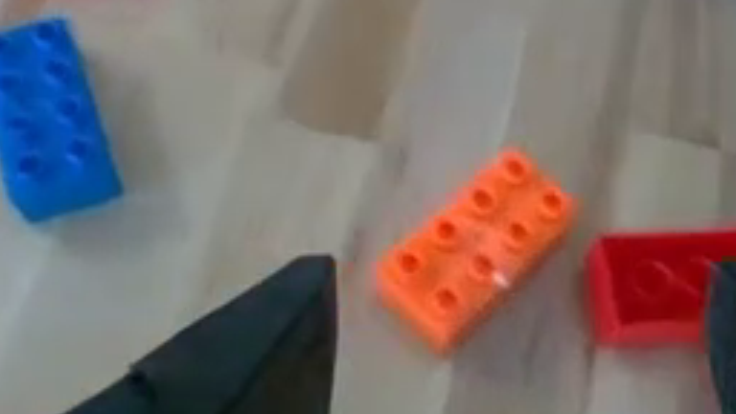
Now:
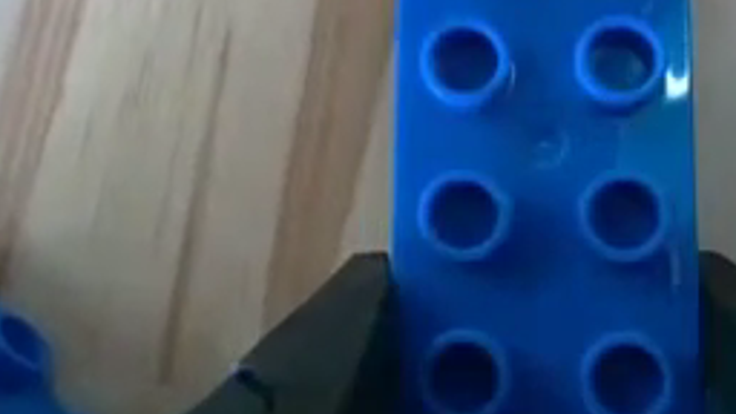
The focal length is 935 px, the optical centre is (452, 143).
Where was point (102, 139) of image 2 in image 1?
out of view
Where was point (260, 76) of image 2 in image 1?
out of view
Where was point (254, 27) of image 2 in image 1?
out of view
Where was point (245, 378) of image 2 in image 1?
on the gripper
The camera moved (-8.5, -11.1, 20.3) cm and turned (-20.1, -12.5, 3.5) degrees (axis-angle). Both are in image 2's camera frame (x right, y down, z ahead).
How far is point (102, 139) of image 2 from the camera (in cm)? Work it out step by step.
Same point in image 1: out of view, so can't triangulate
Estimated depth ~ 12.5 cm
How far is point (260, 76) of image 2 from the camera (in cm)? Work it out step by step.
Same point in image 1: out of view, so can't triangulate
Estimated depth ~ 12.3 cm
